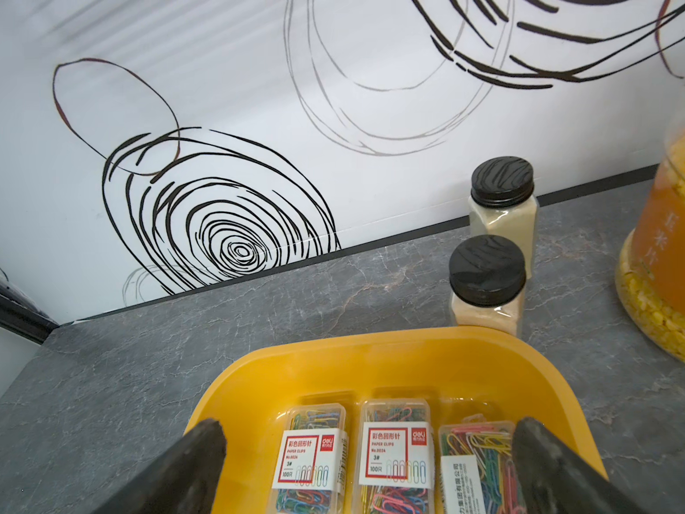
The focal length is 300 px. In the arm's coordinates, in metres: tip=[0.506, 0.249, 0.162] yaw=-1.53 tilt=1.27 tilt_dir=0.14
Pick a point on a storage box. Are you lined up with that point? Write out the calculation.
Storage box: at (366, 339)
Spot straight below the gripper: (432, 505)
Offset right in the image ≈ -0.026 m
Offset up in the image ≈ 0.081 m
Image right, in the arm's axes = (cos(yaw), sin(yaw)) = (cos(-1.53), sin(-1.53)) = (0.041, -0.999)
Image up, in the arm's axes = (-sin(yaw), cos(yaw)) = (0.999, 0.041)
Move = offset right × image right + offset up × image up = -0.026 × (0.041, -0.999) + 0.081 × (0.999, 0.041) = (0.080, 0.029) m
New position = tip + move = (0.506, 0.249) + (0.080, 0.029) = (0.586, 0.278) m
Distance to move = √(0.080² + 0.029²) = 0.085 m
Lined up (within 0.02 m)? 0.085 ≥ 0.02, so no
